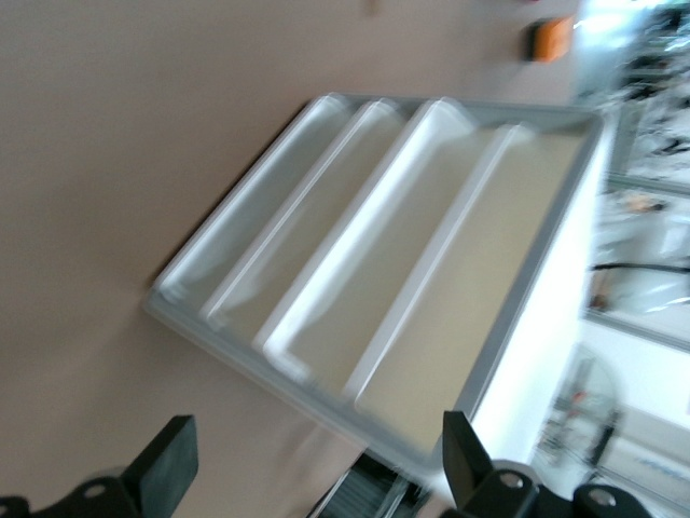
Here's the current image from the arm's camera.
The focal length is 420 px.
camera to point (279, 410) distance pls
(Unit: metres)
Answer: 0.563 metres
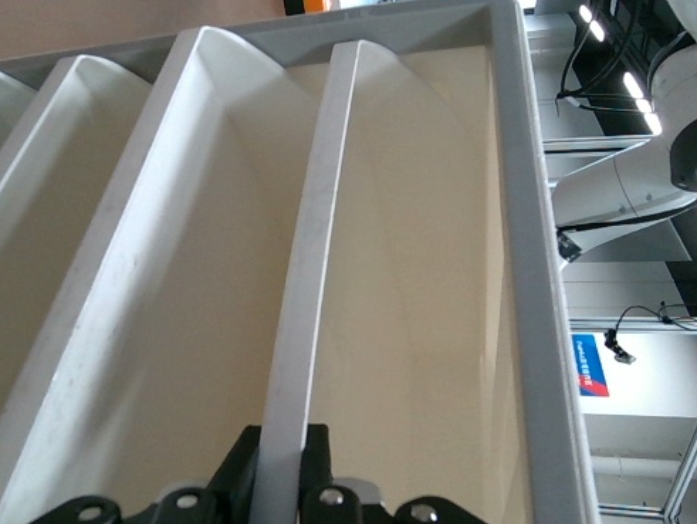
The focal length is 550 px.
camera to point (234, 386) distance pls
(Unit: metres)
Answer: 0.211 metres
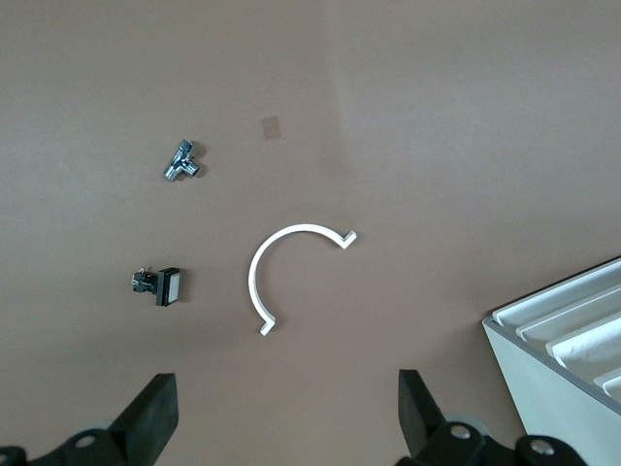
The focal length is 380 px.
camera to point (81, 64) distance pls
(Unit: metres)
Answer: 0.513 metres
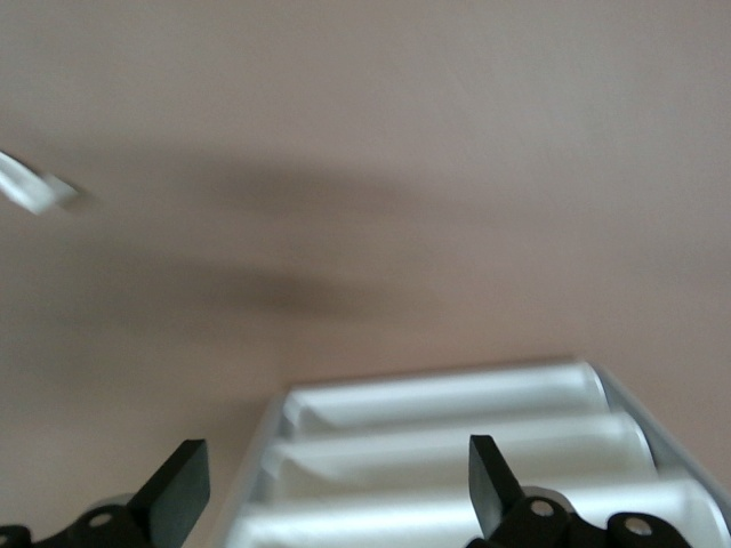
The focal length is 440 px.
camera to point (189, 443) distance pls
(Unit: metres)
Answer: 0.145 metres
